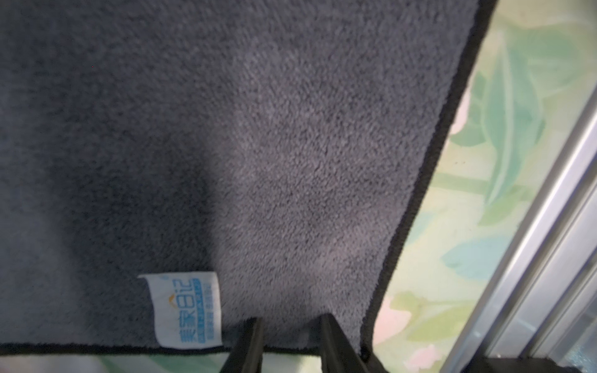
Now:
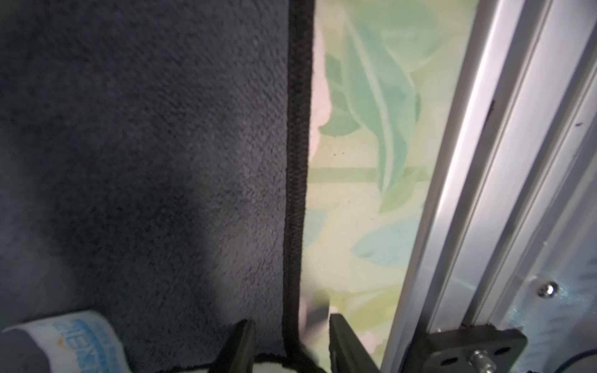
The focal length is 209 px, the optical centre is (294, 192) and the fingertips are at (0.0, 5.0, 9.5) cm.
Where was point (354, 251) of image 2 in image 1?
[444, 259]
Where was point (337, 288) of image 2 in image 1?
[417, 294]
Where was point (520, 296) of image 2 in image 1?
[586, 335]
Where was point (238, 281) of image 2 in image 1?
[342, 268]
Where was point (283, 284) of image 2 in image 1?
[378, 279]
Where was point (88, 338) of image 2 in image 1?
[195, 300]
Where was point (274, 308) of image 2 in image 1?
[363, 301]
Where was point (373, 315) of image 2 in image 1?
[441, 328]
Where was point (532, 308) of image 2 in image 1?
[592, 352]
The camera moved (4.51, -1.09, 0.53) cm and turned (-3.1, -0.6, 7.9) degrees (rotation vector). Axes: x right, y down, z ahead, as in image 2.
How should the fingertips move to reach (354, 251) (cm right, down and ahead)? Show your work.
Match in image 1: (444, 259)
Lens distortion: small
Without the rotation = (444, 259) rotated by (3.1, 0.6, -7.9) degrees = (452, 226)
Parallax in x = 452 - 354 = 98 px
Pixels from centre = 452 - 294 = 158 px
Depth = (focal length · move right - pixels from centre · move ahead) / parallax = (209 · 4.51 - 158 · 0.53) / 98 = (942.59 - 83.74) / 98 = 858.85 / 98 = 8.8 cm
Right of the camera ≈ 2.5 cm
Down from the camera ≈ 2.3 cm
From the fingertips = (right, down, depth) - fingertips = (2.5, 2.3, 8.8) - (0.0, 5.0, 9.5) = (2.5, -2.7, -0.7) cm
Between the fingers? no
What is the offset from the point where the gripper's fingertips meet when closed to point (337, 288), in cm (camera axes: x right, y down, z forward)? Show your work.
Match in image 1: (417, 294)
Lens distortion: small
Without the rotation = (417, 294) rotated by (3.1, 0.6, -7.9) degrees = (429, 263)
Parallax in x = 429 - 337 = 92 px
Pixels from centre = 429 - 294 = 135 px
Depth = (focal length · move right - pixels from centre · move ahead) / parallax = (209 · 4.51 - 135 · 0.53) / 92 = (942.59 - 71.55) / 92 = 871.04 / 92 = 9.5 cm
Right of the camera ≈ 2.0 cm
Down from the camera ≈ 4.1 cm
From the fingertips = (right, down, depth) - fingertips = (2.0, 4.1, 9.5) - (0.0, 5.0, 9.5) = (2.0, -0.9, 0.0) cm
Between the fingers? yes
